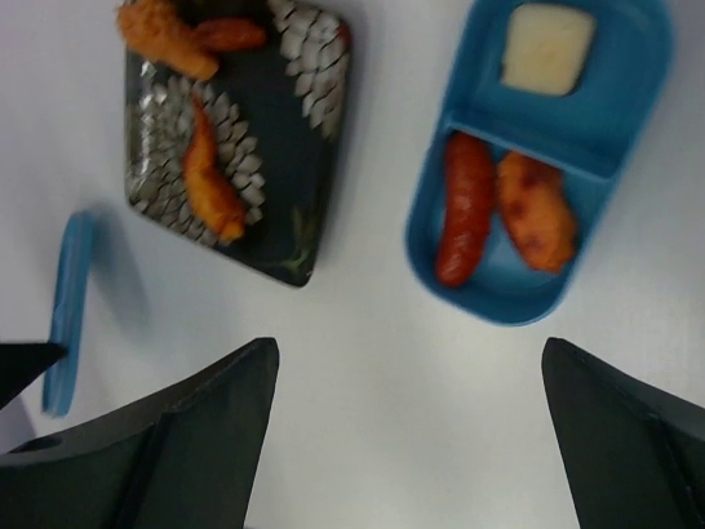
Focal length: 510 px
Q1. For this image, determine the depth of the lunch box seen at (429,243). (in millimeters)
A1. 318 mm

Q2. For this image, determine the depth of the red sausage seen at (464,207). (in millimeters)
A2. 296 mm

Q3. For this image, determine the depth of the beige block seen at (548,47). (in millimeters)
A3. 256 mm

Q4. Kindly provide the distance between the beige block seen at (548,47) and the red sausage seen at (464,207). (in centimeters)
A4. 9.4 cm

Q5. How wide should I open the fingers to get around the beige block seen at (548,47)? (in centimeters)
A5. 4.2 cm

